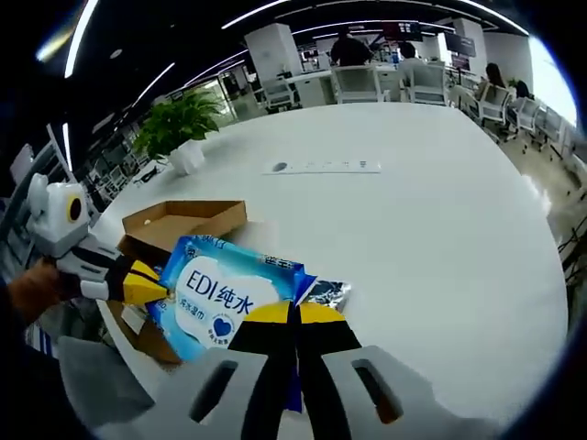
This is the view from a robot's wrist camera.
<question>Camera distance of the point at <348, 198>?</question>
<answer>348 mm</answer>
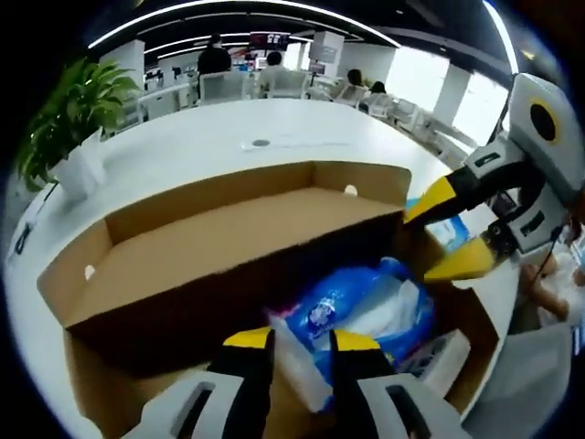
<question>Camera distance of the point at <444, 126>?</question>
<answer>2794 mm</answer>
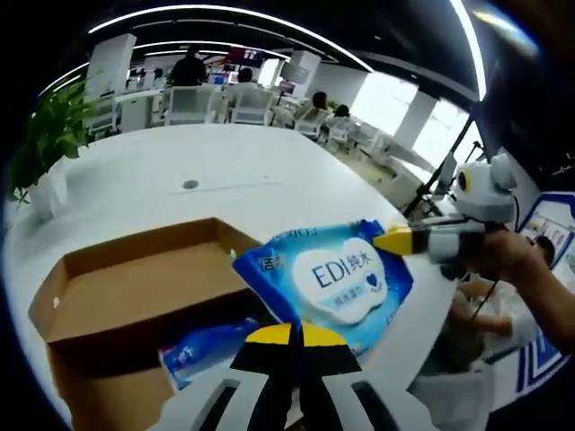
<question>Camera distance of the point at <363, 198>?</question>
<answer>643 mm</answer>
